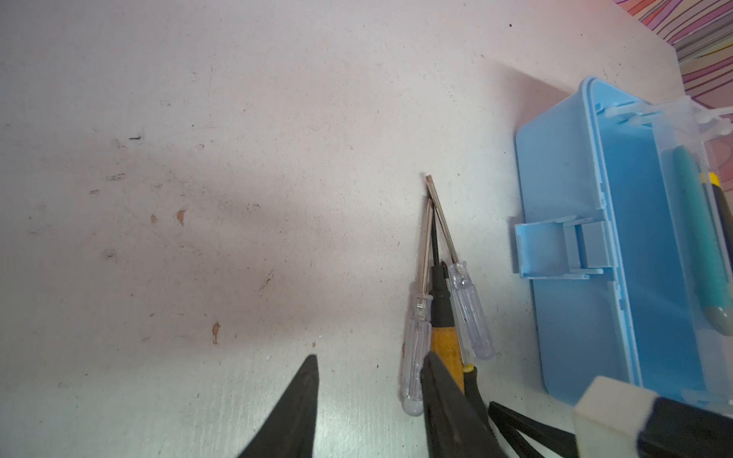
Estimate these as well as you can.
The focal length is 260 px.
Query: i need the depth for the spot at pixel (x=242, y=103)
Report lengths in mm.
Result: 169 millimeters from the camera.
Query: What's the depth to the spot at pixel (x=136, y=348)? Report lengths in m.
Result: The camera is 0.130 meters from the spot at pixel (x=136, y=348).
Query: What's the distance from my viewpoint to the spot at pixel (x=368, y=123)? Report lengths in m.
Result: Somewhere near 0.204 meters.
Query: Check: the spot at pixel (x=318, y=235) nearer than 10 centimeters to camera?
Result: Nope.
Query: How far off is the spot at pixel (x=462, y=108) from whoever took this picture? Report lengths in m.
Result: Close to 0.250 meters.
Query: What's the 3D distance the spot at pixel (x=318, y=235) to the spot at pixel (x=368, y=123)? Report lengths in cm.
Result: Estimated: 9.4 centimeters.
